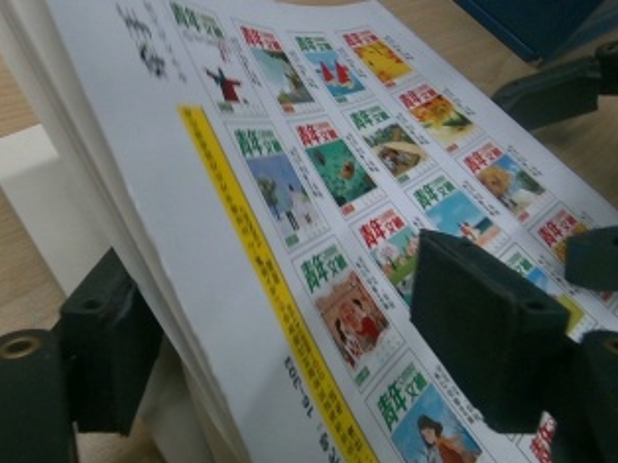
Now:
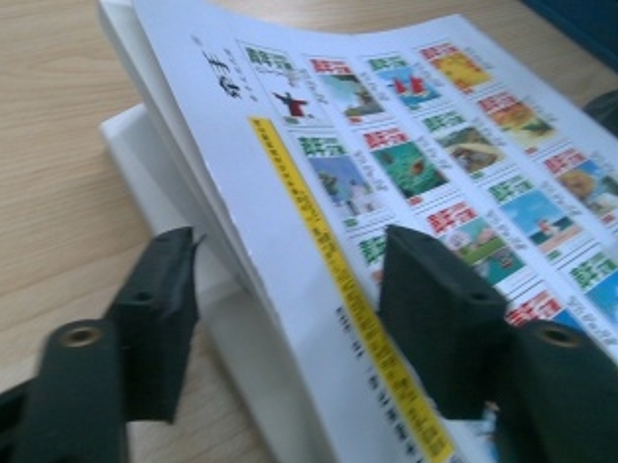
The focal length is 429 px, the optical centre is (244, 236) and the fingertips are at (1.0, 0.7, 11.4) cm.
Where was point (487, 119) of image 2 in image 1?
[409, 115]
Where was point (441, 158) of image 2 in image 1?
[369, 160]
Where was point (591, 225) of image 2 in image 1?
[508, 224]
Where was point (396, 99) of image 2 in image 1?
[325, 88]
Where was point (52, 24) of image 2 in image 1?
out of view
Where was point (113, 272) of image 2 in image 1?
[8, 324]
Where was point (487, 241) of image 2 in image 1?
[414, 252]
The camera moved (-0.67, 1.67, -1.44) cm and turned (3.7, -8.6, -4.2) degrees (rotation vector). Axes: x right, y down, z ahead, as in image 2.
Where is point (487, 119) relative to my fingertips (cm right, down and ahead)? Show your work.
Same point in image 1: (409, 115)
Lens distortion: small
With the camera's turn undone = (409, 115) rotated by (-3.7, 8.6, 4.2) degrees = (493, 152)
Parallax in y = 152 − 119 = 33 px
Pixels from centre = 152 − 236 = -84 px
Depth = (focal length × move down − pixels from centre × move ahead) ÷ parallax = (429 × 1.67 − (-84) × (-1.44)) ÷ 33 = (716.43 − 120.96) ÷ 33 = 595.47 ÷ 33 = 18.0 cm
Right of the camera = (x − centre x) × depth ÷ focal length = (487 − 244) × 18.0 ÷ 429 = 10.2 cm
Down from the camera = (y − centre y) × depth ÷ focal length = (119 − 236) × 18.0 ÷ 429 = -4.9 cm
From the fingertips = (right, down, depth) − fingertips = (10.2, -4.9, 18.0) − (1.0, 0.7, 11.4) = (9.2, -5.6, 6.6) cm
Between the fingers? no
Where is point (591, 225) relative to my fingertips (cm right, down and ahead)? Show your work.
Same point in image 1: (508, 224)
Lens distortion: small
With the camera's turn undone = (508, 224) rotated by (-3.7, 8.6, 4.2) degrees = (606, 276)
Parallax in y = 276 − 225 = 51 px
Pixels from centre = 276 − 236 = 40 px
Depth = (focal length × move down − pixels from centre × move ahead) ÷ parallax = (429 × 1.67 − 40 × (-1.44)) ÷ 51 = (716.43 − (-57.6)) ÷ 51 = 774.03 ÷ 51 = 15.2 cm
Right of the camera = (x − centre x) × depth ÷ focal length = (591 − 244) × 15.2 ÷ 429 = 12.3 cm
Down from the camera = (y − centre y) × depth ÷ focal length = (225 − 236) × 15.2 ÷ 429 = -0.4 cm
From the fingertips = (right, down, depth) − fingertips = (12.3, -0.4, 15.2) − (1.0, 0.7, 11.4) = (11.3, -1.1, 3.8) cm
Between the fingers? no
